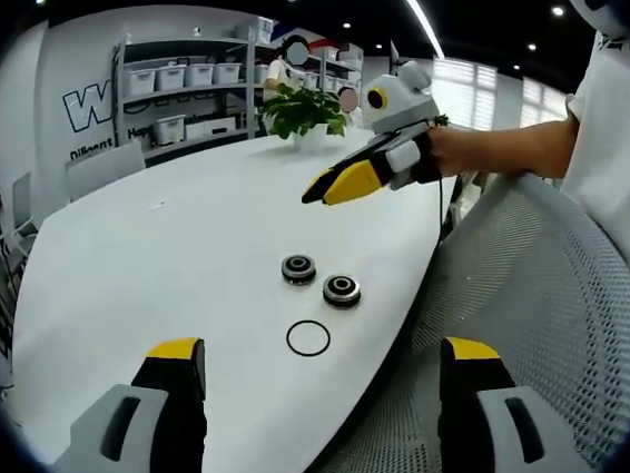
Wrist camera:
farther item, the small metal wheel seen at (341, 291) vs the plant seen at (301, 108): plant
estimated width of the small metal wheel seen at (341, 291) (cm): 4.1
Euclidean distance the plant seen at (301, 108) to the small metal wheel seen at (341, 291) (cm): 80.3
